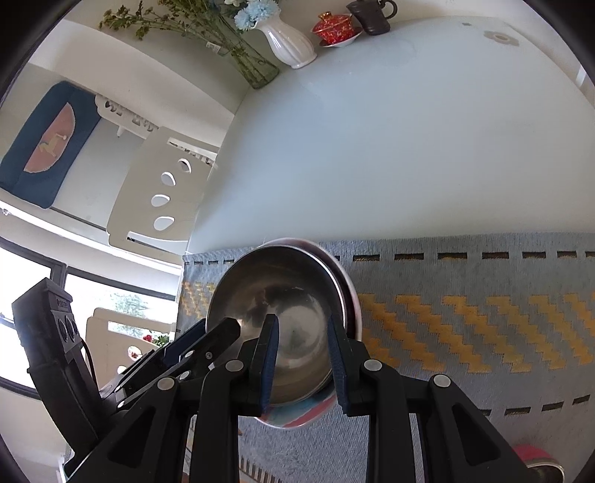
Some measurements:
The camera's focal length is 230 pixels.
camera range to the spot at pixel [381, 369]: 73 mm
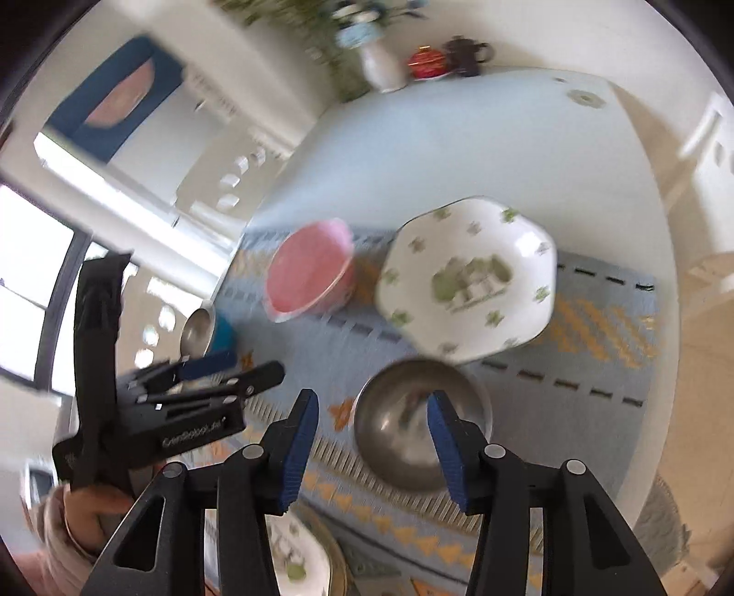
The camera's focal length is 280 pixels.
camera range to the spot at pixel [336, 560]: 234 mm
